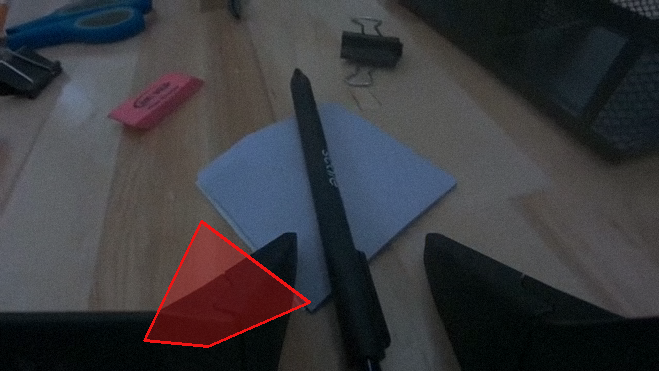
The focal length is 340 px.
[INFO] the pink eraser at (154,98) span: 0.046 meters
